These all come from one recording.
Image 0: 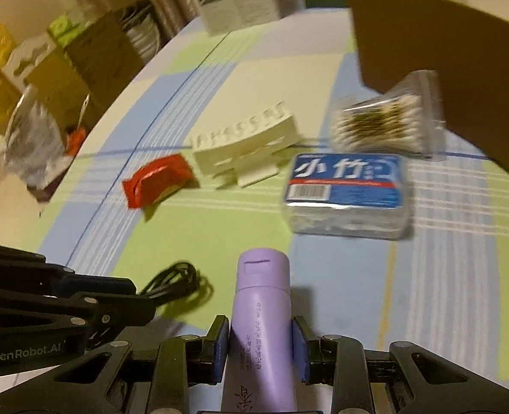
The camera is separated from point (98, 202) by 0.331m.
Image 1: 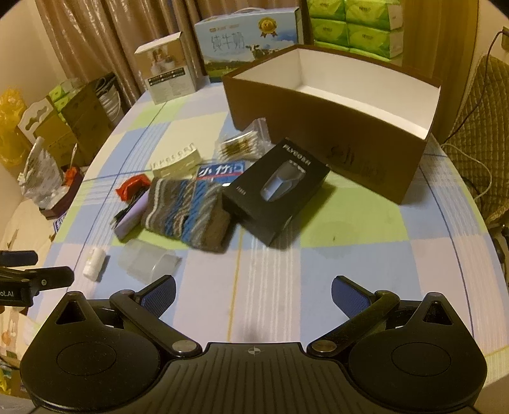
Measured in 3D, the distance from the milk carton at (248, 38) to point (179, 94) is 0.258m.
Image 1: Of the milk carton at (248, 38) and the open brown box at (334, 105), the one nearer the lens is the open brown box.
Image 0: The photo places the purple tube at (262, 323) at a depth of 0.126m.
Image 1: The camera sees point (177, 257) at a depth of 0.309m.
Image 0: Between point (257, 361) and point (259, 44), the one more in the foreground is point (257, 361).
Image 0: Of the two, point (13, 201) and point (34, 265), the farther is point (13, 201).
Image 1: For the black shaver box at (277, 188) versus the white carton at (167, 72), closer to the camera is the black shaver box.
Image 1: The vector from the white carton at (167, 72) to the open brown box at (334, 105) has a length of 0.518m.
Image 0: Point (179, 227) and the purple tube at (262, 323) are 0.159m apart.
